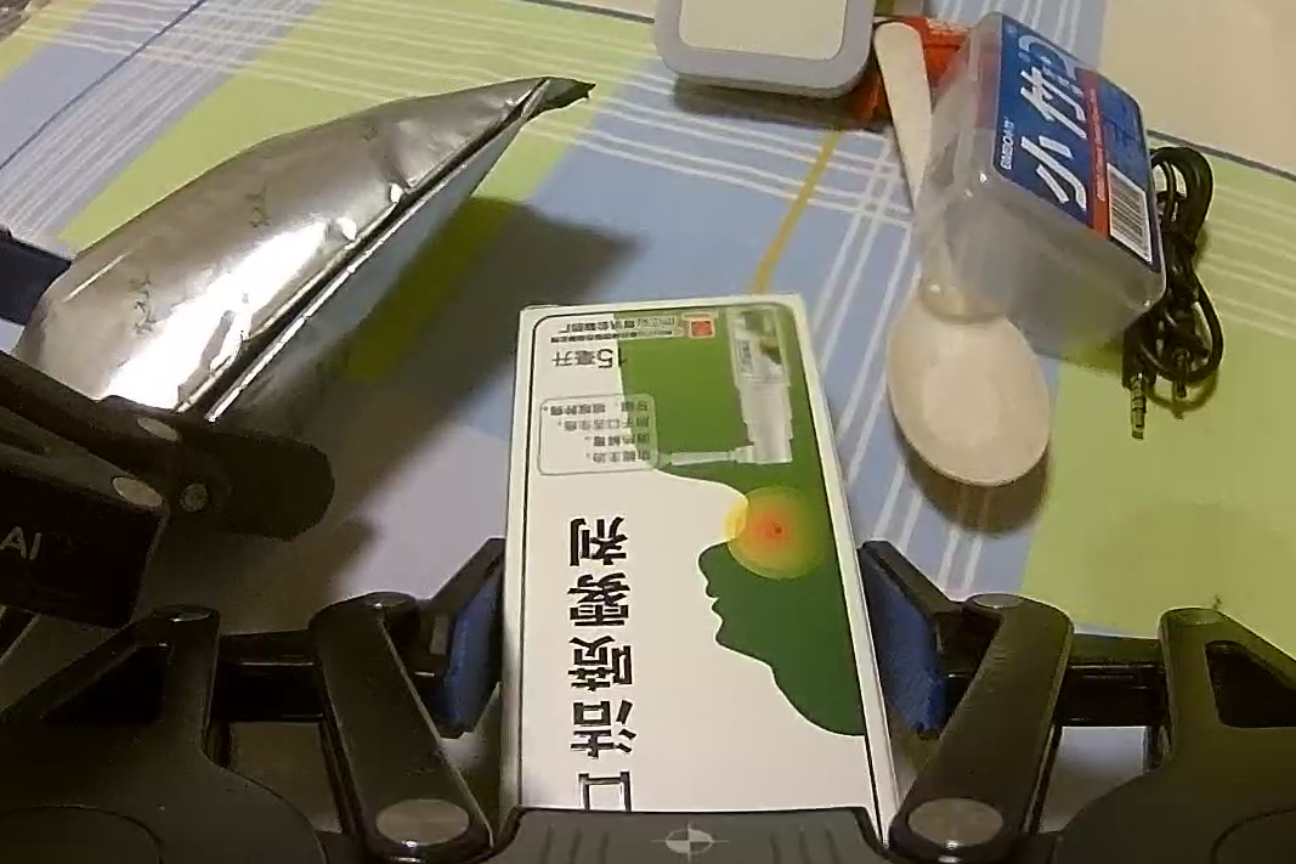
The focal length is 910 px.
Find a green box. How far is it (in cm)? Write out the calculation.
Position in the image: (690, 512)
Endpoints: (505, 565), (858, 565)
Size in pixels = 858 - 505 = 353 px
Physical size ≈ 4.9 cm
Distance from the camera = focal length * physical size / size in pixels = 910 * 4.9 / 353 = 12.6 cm
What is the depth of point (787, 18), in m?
0.254
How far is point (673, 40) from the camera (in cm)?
26.3
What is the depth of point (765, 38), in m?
0.256
